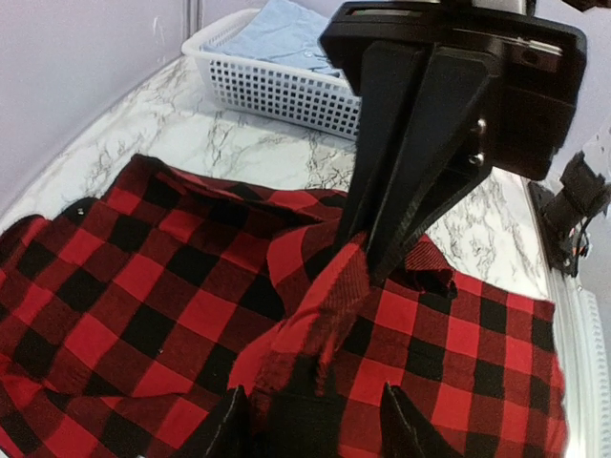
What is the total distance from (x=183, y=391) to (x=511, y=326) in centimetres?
34.2

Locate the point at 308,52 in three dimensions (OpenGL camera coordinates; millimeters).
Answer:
(-4, 294, -461)

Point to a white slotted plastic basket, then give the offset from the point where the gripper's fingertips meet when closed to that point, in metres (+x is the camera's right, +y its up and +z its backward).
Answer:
(277, 94), offset (-0.046, 0.239, -0.306)

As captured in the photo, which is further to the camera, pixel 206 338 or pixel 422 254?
pixel 206 338

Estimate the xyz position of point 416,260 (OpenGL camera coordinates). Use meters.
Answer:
(0.044, -0.010, -0.130)

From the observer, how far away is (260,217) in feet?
1.08

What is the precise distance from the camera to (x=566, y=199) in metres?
0.40

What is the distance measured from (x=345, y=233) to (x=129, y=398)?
207 mm

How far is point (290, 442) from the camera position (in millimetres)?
76

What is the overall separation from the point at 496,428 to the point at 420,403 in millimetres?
91

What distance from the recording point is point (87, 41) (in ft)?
1.09

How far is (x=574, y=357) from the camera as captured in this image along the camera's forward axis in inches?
12.01

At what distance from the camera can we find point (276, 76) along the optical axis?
14.53 inches

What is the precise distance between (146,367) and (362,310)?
0.655 feet

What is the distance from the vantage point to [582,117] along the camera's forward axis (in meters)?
0.47

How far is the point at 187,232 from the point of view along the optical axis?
310 mm

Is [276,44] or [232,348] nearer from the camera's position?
[232,348]

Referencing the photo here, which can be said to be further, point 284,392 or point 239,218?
point 239,218
